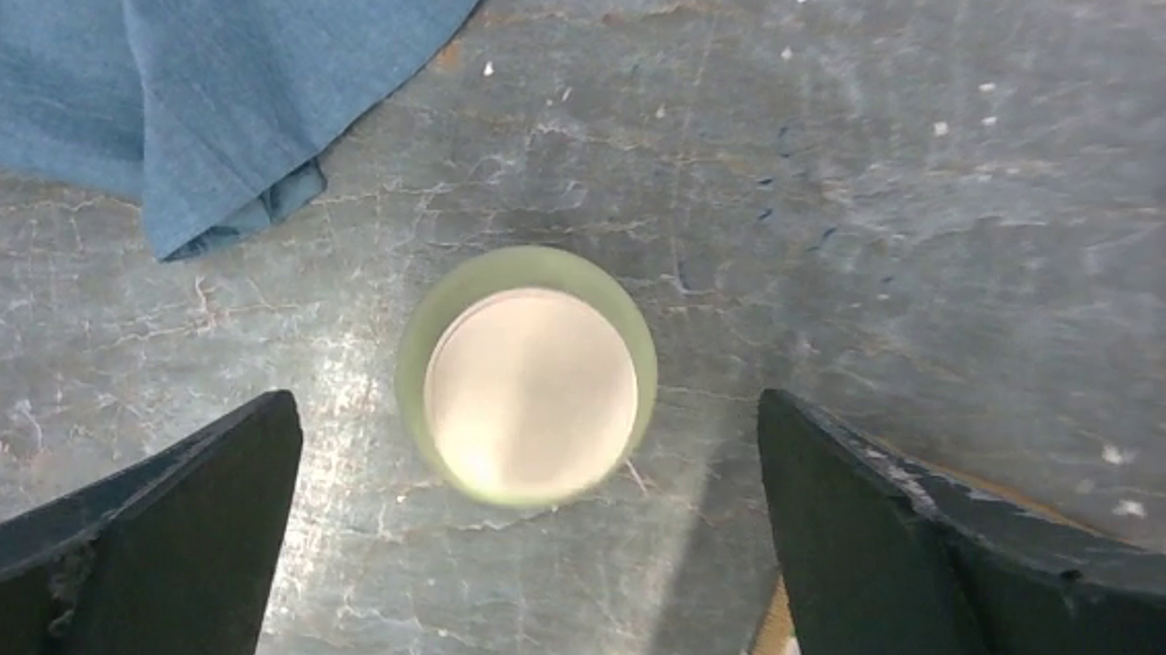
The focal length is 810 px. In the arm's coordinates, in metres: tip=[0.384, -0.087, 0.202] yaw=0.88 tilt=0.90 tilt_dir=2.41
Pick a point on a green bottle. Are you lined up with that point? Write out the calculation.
Green bottle: at (526, 373)
Going straight down, the gripper lands at: (516, 387)
Error right in the image ≈ 0.002 m
Error up in the image ≈ 0.003 m
Image right, in the arm's axes = (cos(yaw), sin(yaw)) = (cos(0.88), sin(0.88)) = (0.637, 0.771)
Image up, in the arm's axes = (-sin(yaw), cos(yaw)) = (-0.771, 0.637)
Move = error right × image right + error up × image up = 0.002 × (0.637, 0.771) + 0.003 × (-0.771, 0.637) = (-0.001, 0.003) m
Goal = tip + move = (0.384, -0.087) + (-0.001, 0.003) = (0.383, -0.084) m
Length of the move = √((-0.001)² + 0.003²) = 0.003 m
Lined up (within 0.02 m)? 0.003 < 0.02, so yes
